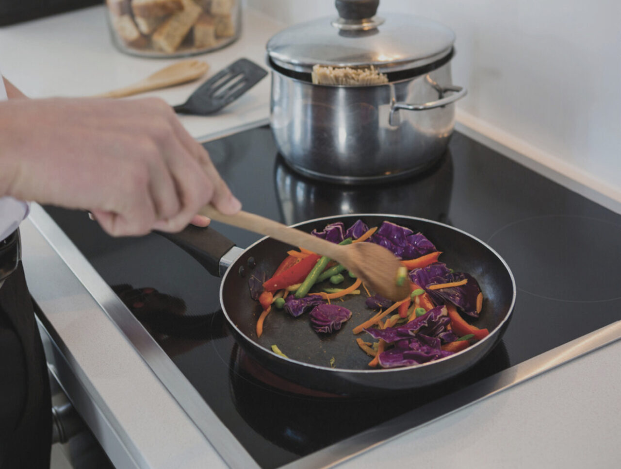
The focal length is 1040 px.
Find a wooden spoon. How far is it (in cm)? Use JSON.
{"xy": [347, 255], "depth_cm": 83.2}
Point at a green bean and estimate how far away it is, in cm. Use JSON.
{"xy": [315, 273], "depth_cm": 94.1}
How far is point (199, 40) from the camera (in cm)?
148.6
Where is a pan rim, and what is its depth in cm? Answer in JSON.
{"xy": [376, 369], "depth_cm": 83.1}
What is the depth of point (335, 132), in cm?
105.2
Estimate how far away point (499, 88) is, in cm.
119.6
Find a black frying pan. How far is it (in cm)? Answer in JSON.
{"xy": [343, 341], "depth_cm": 88.3}
